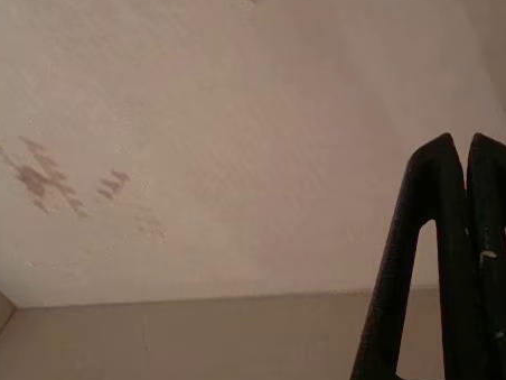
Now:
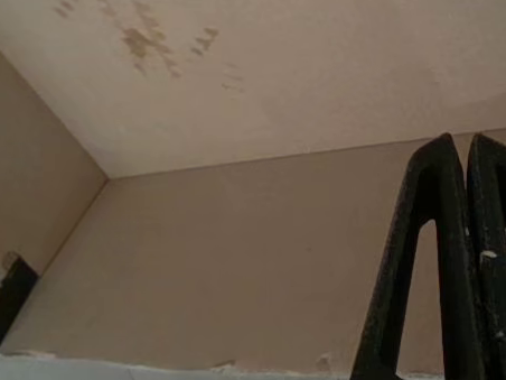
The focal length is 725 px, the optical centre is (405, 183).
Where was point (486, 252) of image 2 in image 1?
on the gripper
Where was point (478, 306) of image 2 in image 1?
on the gripper
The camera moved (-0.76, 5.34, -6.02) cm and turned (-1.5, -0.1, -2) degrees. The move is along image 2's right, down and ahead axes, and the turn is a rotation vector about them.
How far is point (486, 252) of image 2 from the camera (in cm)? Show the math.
Match in image 1: it moves with the camera, so can't triangulate
Estimated depth ~ 10.2 cm
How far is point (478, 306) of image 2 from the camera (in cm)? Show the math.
Match in image 1: it moves with the camera, so can't triangulate
Estimated depth ~ 9.7 cm
